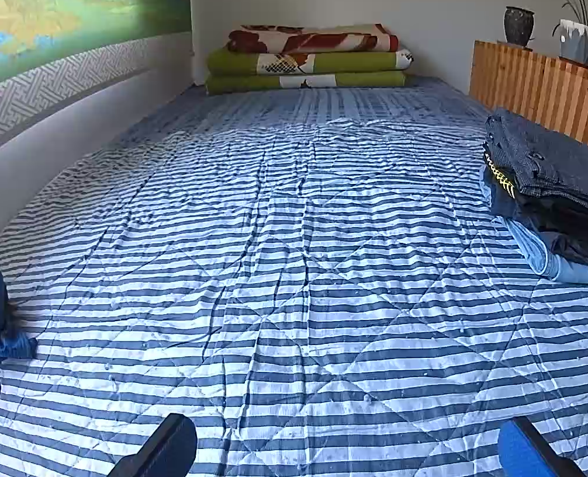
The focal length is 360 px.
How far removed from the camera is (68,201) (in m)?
0.727

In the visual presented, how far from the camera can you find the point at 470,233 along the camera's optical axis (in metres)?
0.457

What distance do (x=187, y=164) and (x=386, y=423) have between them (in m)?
0.679

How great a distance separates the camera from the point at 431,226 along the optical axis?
1.550 ft

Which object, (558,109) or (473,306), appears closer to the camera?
(473,306)

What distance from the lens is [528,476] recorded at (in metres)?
0.067

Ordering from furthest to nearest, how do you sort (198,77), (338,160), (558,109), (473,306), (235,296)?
(198,77) → (558,109) → (338,160) → (235,296) → (473,306)

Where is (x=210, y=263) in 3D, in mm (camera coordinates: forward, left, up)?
(455, 108, -29)

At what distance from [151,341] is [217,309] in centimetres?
8.2

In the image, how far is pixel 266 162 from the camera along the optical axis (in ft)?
2.338

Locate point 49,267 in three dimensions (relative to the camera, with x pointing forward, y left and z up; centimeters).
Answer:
(51.2, 41.7, -2.4)

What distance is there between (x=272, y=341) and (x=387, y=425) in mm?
136

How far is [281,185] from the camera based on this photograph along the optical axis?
0.618m

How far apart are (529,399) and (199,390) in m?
0.299

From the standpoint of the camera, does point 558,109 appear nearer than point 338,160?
No

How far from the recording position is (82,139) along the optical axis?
39.69 inches

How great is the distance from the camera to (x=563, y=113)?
735 millimetres

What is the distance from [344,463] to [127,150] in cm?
100.7

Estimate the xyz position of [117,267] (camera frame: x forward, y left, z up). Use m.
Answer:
(0.479, 0.256, -0.030)

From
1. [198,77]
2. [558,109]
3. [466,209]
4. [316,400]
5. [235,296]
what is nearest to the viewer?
[316,400]

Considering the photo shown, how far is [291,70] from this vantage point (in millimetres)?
1458

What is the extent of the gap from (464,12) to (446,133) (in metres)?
1.362

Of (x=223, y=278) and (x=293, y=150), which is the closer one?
(x=223, y=278)
